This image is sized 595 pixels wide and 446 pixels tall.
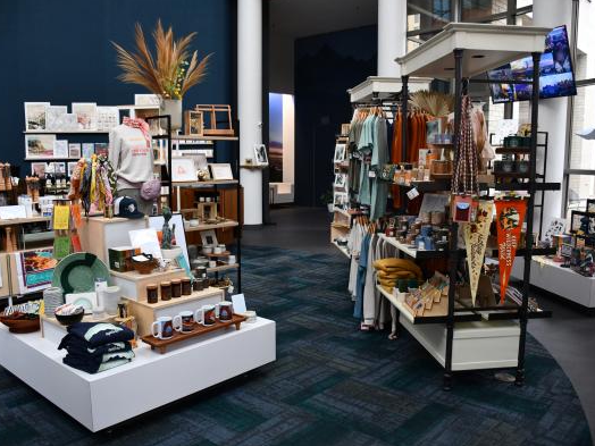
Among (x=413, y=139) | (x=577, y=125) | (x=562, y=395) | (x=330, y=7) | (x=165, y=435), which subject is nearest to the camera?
(x=165, y=435)

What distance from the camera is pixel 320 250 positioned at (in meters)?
8.66

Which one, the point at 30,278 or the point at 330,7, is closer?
the point at 30,278

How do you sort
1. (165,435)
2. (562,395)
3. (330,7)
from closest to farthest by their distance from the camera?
1. (165,435)
2. (562,395)
3. (330,7)

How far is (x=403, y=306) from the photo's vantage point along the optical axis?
384 centimetres

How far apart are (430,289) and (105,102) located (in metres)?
6.76

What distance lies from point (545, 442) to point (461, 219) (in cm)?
131

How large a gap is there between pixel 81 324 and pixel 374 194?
2.74 m

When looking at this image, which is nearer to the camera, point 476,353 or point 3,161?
point 476,353

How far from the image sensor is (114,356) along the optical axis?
9.76 ft

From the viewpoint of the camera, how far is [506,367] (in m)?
3.61

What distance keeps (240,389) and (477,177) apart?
6.72ft

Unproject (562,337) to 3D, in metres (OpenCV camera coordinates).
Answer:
(2.24, 0.97, 4.61)

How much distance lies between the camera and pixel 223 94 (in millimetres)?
10705

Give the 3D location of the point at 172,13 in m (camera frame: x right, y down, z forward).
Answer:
(-2.24, -3.75, 9.74)

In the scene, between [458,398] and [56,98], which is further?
[56,98]

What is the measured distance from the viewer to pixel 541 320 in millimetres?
5073

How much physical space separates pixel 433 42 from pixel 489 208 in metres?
1.18

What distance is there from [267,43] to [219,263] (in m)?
7.30

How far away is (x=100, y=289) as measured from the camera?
11.2ft

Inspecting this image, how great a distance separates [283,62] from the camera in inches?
604

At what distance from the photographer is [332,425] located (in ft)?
10.2

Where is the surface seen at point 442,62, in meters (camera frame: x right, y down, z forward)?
(1.04, -1.15, 3.91)
